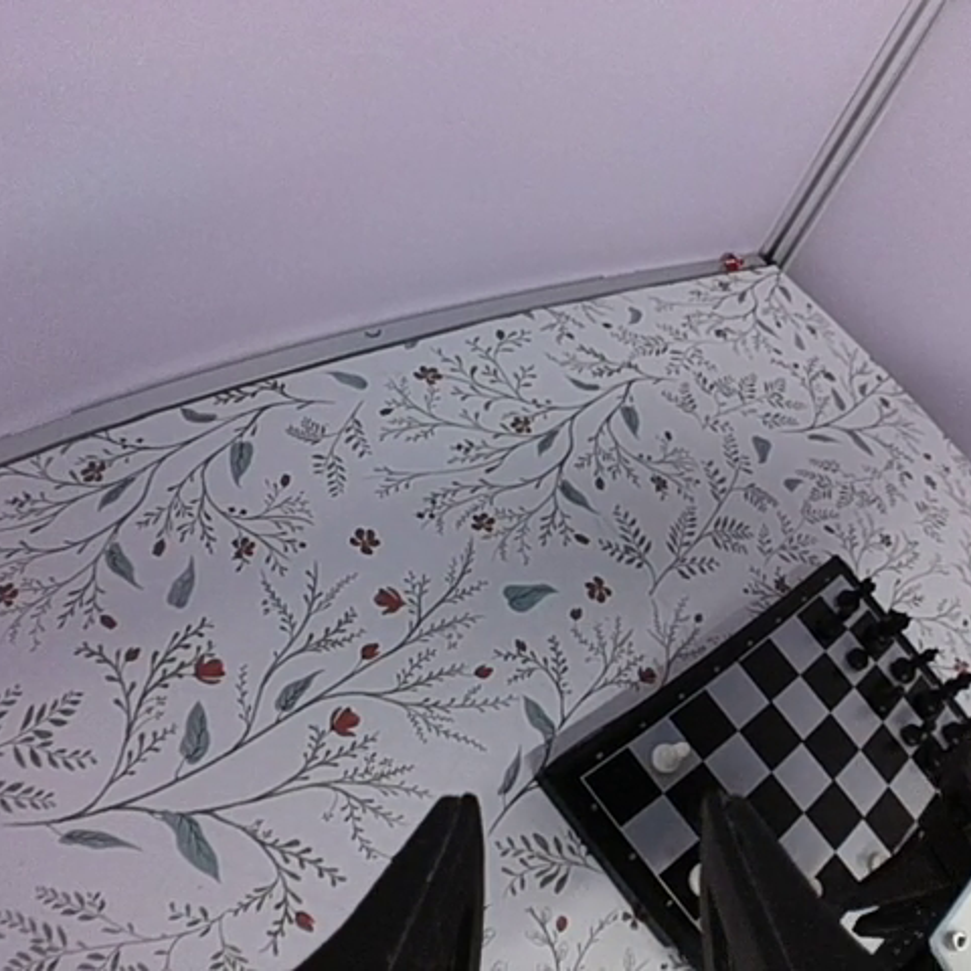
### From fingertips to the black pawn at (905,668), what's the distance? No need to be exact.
Estimated at 16 inches.

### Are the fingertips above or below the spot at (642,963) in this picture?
In the picture, the fingertips are above the spot at (642,963).

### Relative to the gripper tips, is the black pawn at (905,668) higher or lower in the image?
In the image, the black pawn at (905,668) appears higher than the gripper tips.

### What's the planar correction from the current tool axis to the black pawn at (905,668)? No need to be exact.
Move 8 inches right and 9 inches down.

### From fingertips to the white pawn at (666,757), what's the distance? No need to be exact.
Estimated at 11 inches.

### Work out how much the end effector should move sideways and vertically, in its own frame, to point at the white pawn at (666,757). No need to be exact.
It's 2 inches right and 8 inches down.

